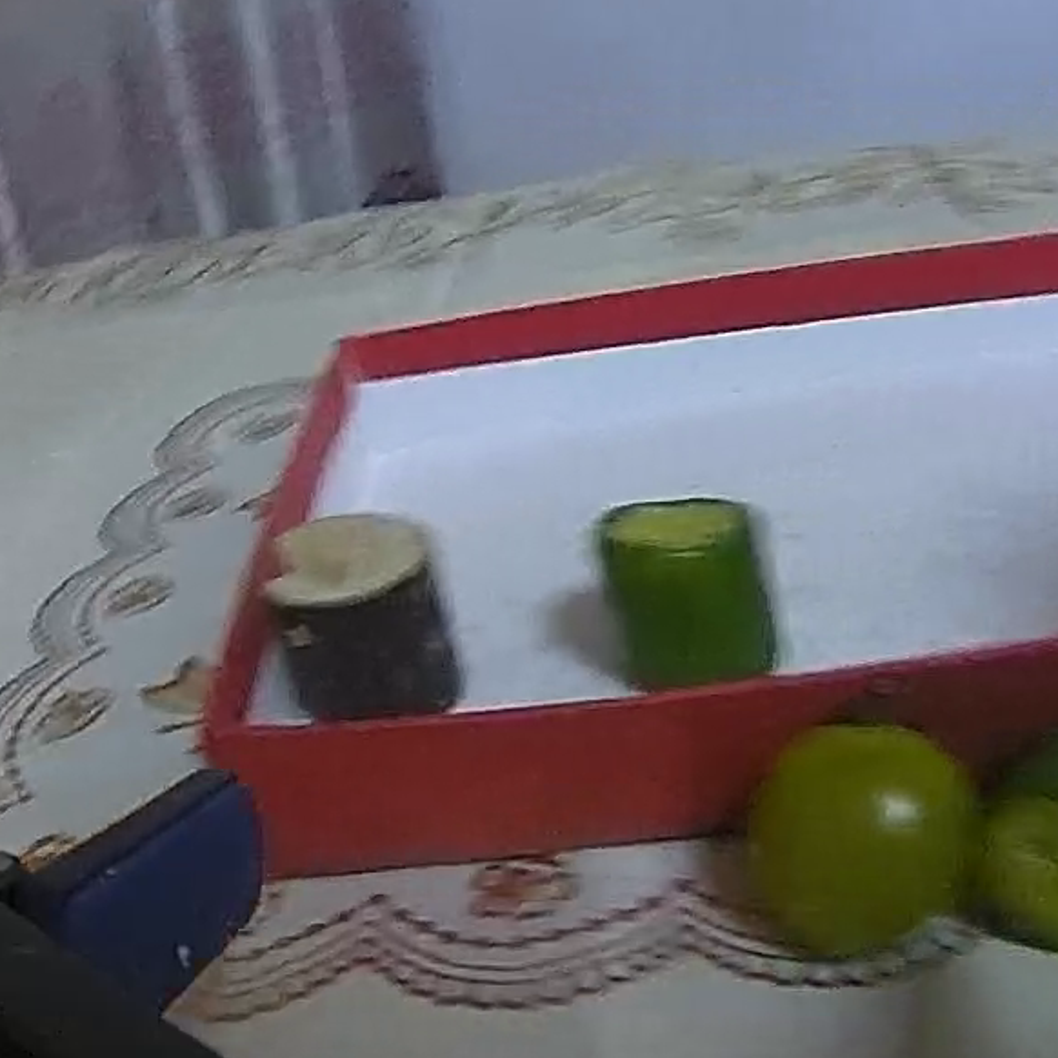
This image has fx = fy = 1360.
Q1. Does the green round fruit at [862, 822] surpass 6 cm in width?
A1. No

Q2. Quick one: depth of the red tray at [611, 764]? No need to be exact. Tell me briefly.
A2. That's 22 cm.

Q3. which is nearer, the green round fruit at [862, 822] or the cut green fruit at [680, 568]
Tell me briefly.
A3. The green round fruit, I think.

